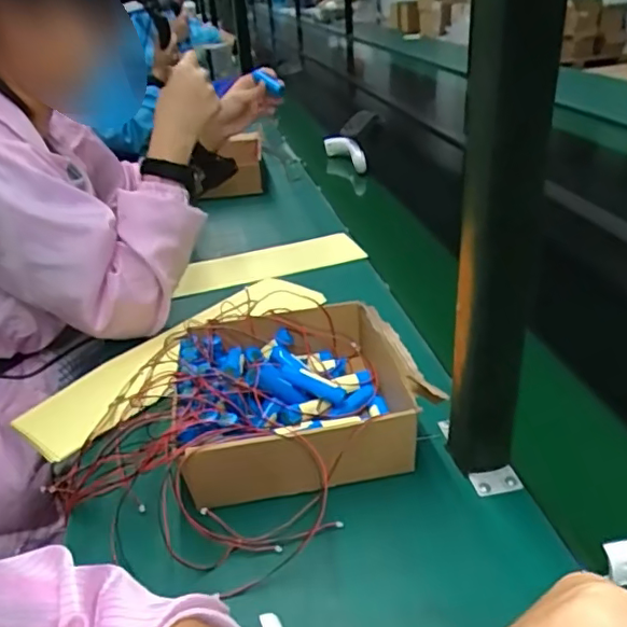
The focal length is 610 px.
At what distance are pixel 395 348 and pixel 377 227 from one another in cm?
94.7

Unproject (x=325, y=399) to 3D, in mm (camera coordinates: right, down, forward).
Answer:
(12, 85, 601)

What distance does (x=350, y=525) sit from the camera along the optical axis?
502mm

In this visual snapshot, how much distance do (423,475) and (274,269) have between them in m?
0.502

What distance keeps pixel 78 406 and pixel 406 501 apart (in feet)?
1.159

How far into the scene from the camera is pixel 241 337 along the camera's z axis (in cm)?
63.3

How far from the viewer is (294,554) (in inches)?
18.72

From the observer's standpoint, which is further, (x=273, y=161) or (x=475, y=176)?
(x=273, y=161)

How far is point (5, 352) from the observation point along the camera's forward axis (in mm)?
789

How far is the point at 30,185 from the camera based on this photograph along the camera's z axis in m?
0.658

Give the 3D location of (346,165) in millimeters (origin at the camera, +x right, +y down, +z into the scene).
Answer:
(81, -363, 1486)

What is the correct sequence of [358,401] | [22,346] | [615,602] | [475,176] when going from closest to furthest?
[615,602] < [475,176] < [358,401] < [22,346]

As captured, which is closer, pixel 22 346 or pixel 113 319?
pixel 113 319

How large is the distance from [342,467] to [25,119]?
55.4cm

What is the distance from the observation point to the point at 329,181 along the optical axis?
1514 mm

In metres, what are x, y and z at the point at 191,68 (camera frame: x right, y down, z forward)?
(-0.143, -0.286, 0.707)

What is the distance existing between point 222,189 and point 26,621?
96.8 cm

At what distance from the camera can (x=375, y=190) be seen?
4.664 ft

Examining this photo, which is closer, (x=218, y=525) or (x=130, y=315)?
(x=218, y=525)

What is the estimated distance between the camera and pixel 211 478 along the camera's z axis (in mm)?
489

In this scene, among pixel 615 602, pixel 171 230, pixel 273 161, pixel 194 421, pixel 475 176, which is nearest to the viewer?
pixel 615 602

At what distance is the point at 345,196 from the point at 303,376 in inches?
36.19

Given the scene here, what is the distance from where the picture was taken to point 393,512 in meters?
0.515
